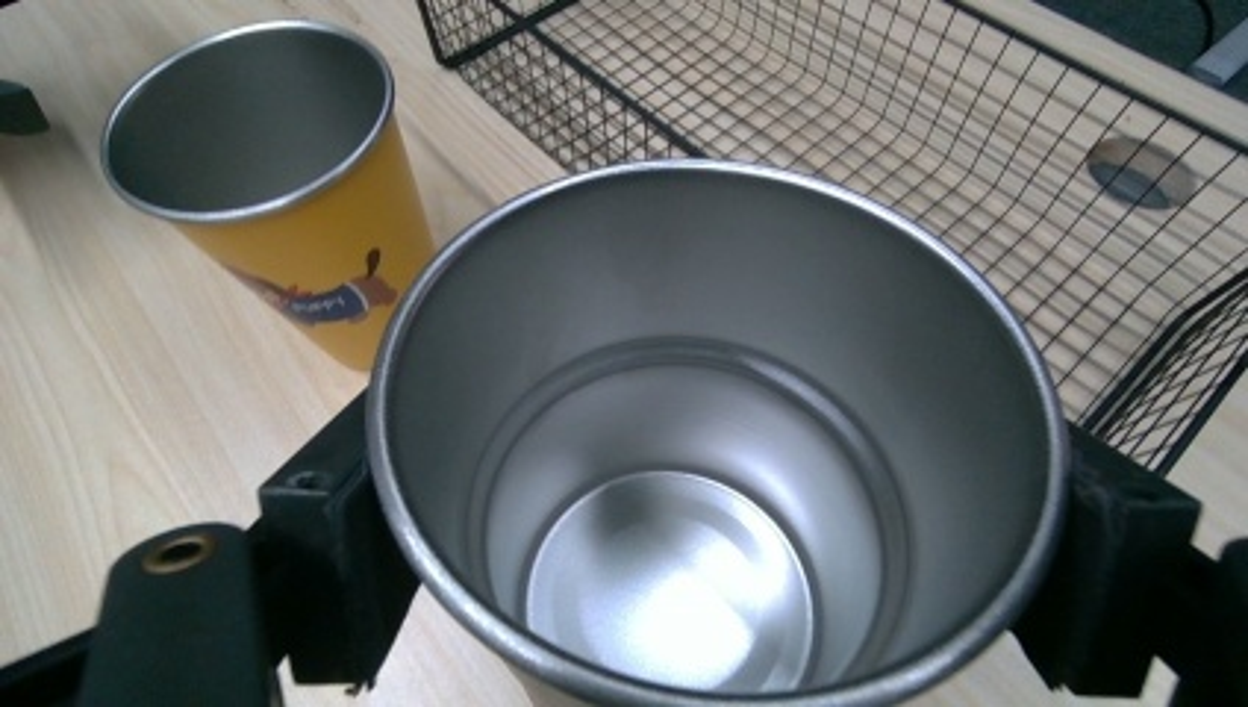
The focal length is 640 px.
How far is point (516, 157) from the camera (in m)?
0.334
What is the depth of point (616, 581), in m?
0.127
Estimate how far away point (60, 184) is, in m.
0.334
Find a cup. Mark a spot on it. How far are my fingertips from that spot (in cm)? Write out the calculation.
Where the fingertips would meet: at (673, 390), depth ≈ 11.2 cm
Cup: at (254, 145), depth ≈ 23.4 cm
Forward = object depth − fingertip depth = 23.4 − 11.2 = 12.2 cm
Right of the fingertips ≈ -14.4 cm
Down from the fingertips ≈ -8.3 cm
Total distance = √(forward² + right² + down²) = √(12.2² + (-14.4)² + (-8.3)²) = 20.6 cm
